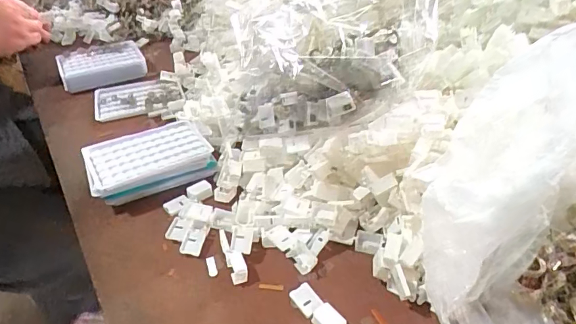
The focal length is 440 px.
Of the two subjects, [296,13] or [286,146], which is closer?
[286,146]

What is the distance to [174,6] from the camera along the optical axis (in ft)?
2.936

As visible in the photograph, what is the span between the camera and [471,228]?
284 millimetres

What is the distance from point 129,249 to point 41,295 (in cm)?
50.1

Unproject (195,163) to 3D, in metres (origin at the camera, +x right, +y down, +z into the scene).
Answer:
(-0.105, 0.002, 0.499)

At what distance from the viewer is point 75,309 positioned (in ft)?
2.668

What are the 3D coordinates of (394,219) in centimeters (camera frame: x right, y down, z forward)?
(10.2, 5.5, 41.8)

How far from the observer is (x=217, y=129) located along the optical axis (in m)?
0.574

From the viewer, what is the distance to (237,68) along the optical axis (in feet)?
2.169

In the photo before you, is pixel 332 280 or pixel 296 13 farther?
pixel 296 13

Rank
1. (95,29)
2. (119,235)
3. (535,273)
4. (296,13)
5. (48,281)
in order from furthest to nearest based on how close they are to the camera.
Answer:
(95,29)
(48,281)
(296,13)
(119,235)
(535,273)

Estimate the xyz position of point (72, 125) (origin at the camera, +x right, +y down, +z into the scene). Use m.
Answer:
(-0.310, -0.053, 0.631)

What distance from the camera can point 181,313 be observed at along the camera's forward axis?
372mm

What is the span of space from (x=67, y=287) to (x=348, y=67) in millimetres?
656

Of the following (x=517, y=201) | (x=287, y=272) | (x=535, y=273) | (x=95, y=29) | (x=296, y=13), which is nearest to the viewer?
(x=517, y=201)

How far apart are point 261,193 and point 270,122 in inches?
3.44

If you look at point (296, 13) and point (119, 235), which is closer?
point (119, 235)

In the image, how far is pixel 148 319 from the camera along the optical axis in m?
0.368

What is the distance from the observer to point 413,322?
36.5 cm

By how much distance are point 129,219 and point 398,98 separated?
0.311 m

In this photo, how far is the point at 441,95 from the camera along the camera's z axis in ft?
1.521

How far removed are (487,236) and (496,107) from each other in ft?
0.365

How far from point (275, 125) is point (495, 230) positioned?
0.881ft
